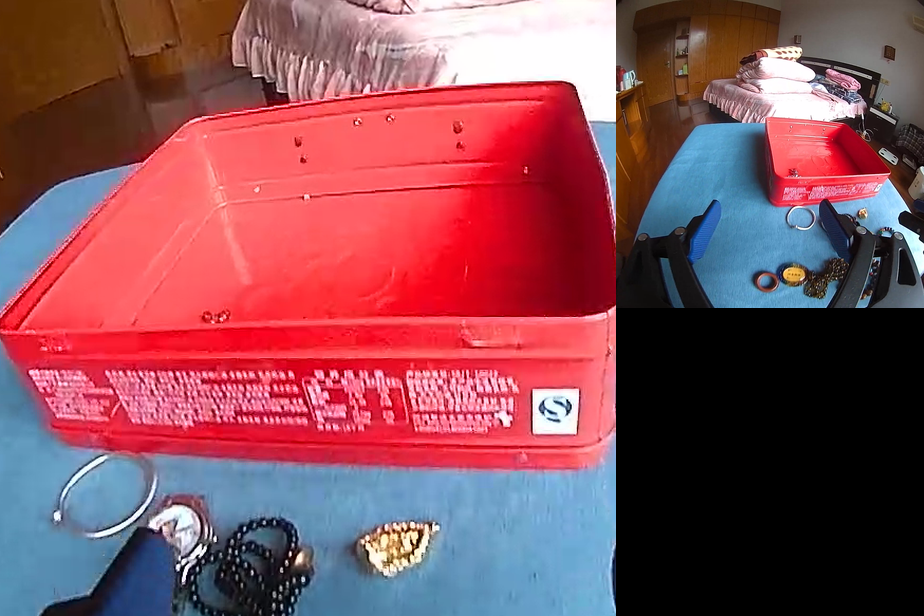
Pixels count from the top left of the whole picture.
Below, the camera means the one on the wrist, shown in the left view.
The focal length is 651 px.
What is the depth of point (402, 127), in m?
0.380
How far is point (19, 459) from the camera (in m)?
0.275
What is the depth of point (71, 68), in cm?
321.6
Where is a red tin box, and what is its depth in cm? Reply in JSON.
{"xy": [308, 404], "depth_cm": 22.4}
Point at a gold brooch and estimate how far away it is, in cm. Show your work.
Location: (397, 544)
Endpoints: (360, 562), (439, 527)
Span in the image = sqrt((439 - 360)**2 + (562 - 527)**2) = 86 px
Actual span ~ 2.9 cm
Depth = focal length * actual span / span in the image = 651 * 2.9 / 86 = 22.0 cm
